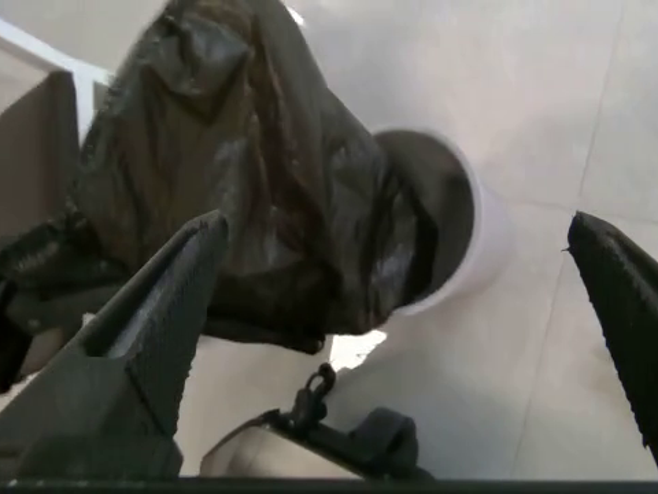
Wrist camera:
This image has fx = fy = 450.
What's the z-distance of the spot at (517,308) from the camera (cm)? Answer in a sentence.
The range from the camera to the spot at (517,308) is 73.4 centimeters.
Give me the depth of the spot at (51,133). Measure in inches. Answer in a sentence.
Along the camera's viewing axis, the spot at (51,133) is 27.4 inches out.
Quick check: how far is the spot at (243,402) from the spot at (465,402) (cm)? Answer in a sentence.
The 3D distance between the spot at (243,402) and the spot at (465,402) comes to 53.1 centimeters.
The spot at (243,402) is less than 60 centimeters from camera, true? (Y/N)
N.
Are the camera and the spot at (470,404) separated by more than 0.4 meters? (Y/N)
Y.
